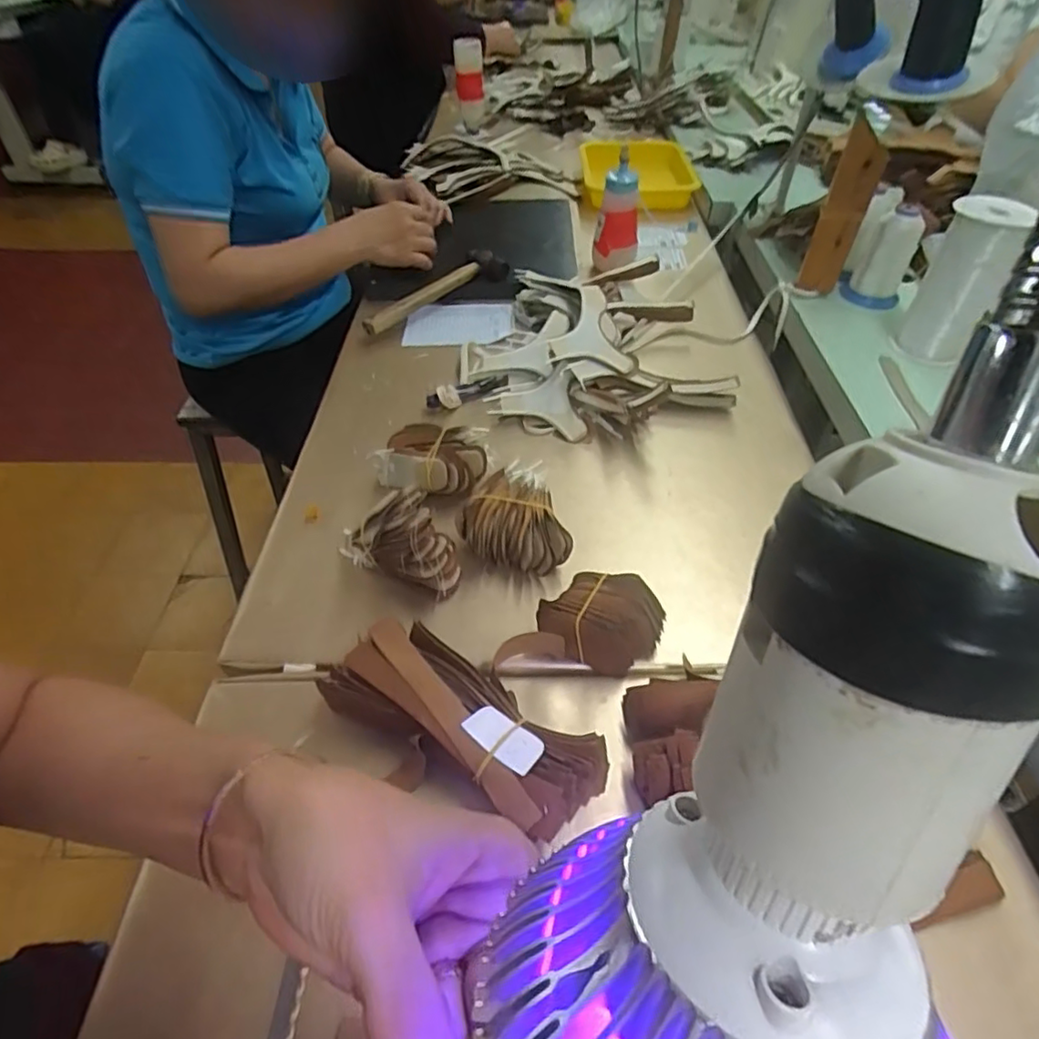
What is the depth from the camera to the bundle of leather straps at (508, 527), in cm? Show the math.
Opposite edges: (482, 480), (551, 573)
Real size across the view ≈ 10.2 cm
Size in the image = √((551 − 482)² + (573 − 480)²) = 116 px
Focal length ≈ 610 px
Depth = focal length × real size ÷ size in the image = 610 × 10.2 ÷ 116 = 53.6 cm
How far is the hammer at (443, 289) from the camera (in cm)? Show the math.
Opposite edges: (363, 324), (504, 261)
Real size across the view ≈ 20.9 cm
Size in the image = √((504 − 363)² + (324 − 261)²) = 154 px
Depth = focal length × real size ÷ size in the image = 610 × 20.9 ÷ 154 = 82.8 cm
